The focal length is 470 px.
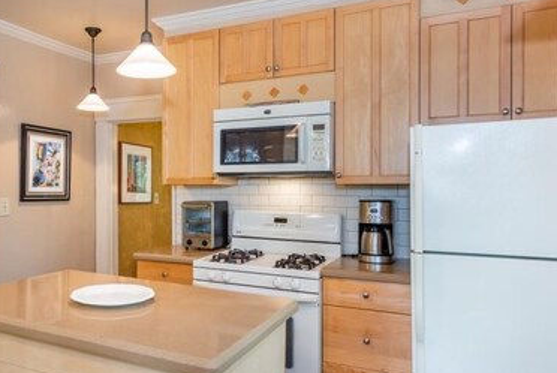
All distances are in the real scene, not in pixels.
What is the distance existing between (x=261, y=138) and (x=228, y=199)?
2.24 feet

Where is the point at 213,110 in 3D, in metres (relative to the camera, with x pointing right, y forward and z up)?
(-0.45, 3.13, 0.51)

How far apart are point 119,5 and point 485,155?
90.2 inches

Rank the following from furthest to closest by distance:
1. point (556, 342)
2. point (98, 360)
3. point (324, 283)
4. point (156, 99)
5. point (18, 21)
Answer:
1. point (156, 99)
2. point (18, 21)
3. point (324, 283)
4. point (556, 342)
5. point (98, 360)

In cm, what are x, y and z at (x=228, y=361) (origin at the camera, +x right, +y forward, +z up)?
(-13, 113, -42)

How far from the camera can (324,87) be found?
9.56ft

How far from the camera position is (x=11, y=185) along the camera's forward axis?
3199mm

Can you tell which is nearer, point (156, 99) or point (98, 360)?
point (98, 360)

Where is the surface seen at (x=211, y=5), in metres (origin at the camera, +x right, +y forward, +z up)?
(-0.45, 3.09, 1.20)

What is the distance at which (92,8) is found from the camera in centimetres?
293

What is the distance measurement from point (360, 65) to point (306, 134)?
0.50m

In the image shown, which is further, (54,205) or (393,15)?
(54,205)

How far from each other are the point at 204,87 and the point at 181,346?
2.28 metres

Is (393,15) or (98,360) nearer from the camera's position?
(98,360)

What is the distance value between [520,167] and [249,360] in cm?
133

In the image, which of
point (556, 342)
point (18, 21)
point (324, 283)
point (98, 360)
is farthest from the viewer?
point (18, 21)

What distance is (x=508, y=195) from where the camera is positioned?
79.7 inches

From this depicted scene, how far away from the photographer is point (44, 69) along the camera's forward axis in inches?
138

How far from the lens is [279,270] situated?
2.60 m

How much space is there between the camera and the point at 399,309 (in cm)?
243

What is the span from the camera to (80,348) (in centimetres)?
121

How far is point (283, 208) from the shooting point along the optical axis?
3249mm

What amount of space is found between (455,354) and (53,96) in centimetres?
328
